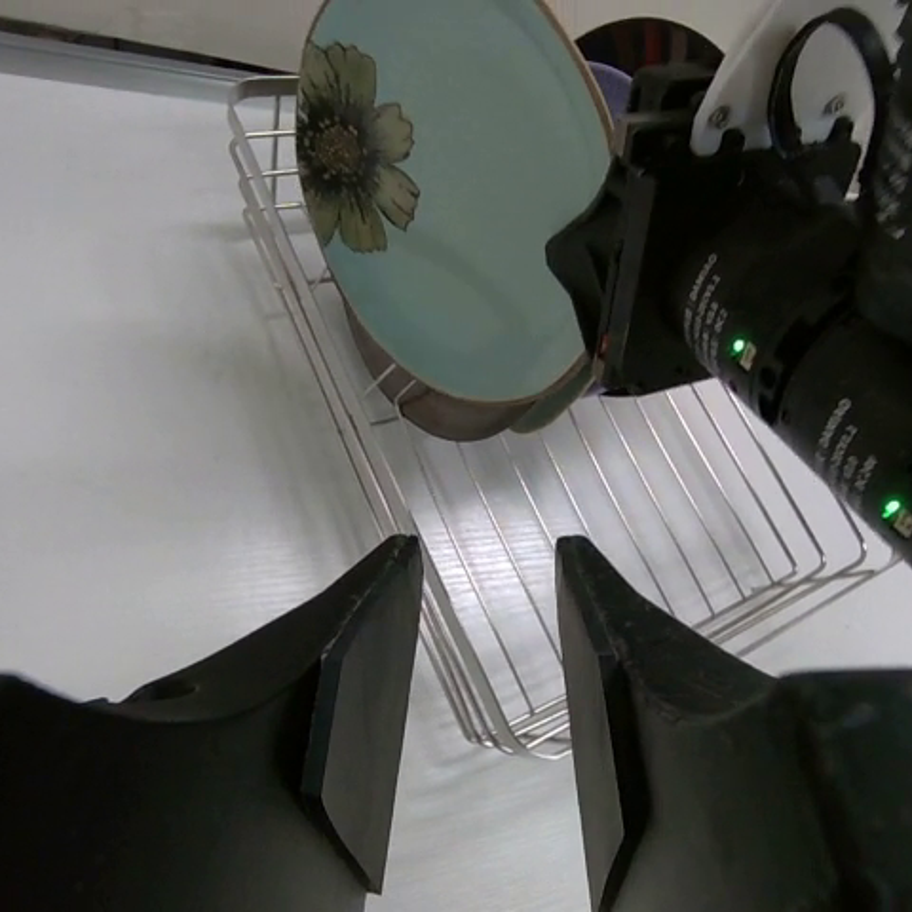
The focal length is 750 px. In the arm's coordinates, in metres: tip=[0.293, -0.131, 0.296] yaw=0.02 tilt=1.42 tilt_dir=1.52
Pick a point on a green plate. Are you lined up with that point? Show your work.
Green plate: pixel (455, 228)
Going straight down, the gripper lands at: (298, 751)
Gap right in the picture: about 0.020 m
Gap up in the picture: about 0.200 m
Picture right, in the arm's axes = (cos(yaw), sin(yaw)) = (cos(0.02), sin(0.02)) = (1.000, 0.020)
Picture up, in the arm's axes = (-sin(yaw), cos(yaw)) = (-0.020, 1.000)
Move = gap right * picture right + gap up * picture up = 0.020 * (1.000, 0.020) + 0.200 * (-0.020, 1.000) = (0.016, 0.200) m
New position = tip + move = (0.293, -0.131) + (0.016, 0.200) = (0.309, 0.069) m
Distance to move = sqrt(0.016^2 + 0.200^2) = 0.201 m
Lined up (within 0.02 m)? 0.201 >= 0.02, so no
